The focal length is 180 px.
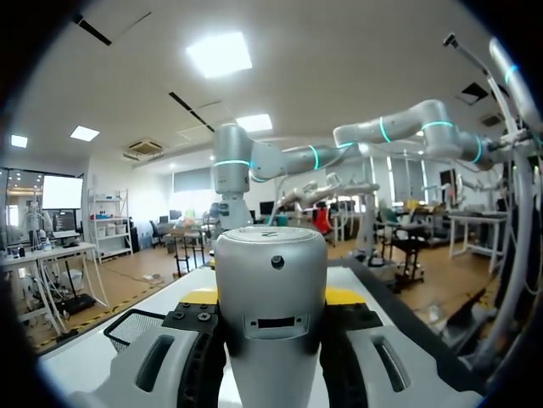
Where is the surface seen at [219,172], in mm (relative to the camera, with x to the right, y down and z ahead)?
(-144, -96, 438)

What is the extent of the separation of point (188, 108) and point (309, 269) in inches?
120.34

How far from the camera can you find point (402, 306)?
0.937ft

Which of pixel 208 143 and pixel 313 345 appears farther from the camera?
pixel 208 143

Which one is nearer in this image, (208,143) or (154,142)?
(154,142)

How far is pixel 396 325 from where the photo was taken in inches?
9.00

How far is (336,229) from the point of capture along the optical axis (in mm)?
4311

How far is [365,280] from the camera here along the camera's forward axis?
1.536 ft

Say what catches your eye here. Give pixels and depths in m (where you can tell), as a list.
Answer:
- upright silver probe (272, 263): 0.066 m
- black mesh basket (136, 327)

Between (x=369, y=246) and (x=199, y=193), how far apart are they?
4.475 meters

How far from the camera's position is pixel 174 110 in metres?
2.225

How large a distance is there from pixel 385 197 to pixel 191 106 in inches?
198.14

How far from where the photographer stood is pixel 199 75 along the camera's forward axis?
5.207ft

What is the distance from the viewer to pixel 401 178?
12.819 ft

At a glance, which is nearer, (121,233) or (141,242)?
(121,233)

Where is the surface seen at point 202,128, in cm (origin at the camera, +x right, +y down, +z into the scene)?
(-144.3, -159.6, 308.3)

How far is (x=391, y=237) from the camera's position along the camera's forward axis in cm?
222.9

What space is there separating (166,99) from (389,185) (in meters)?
5.412
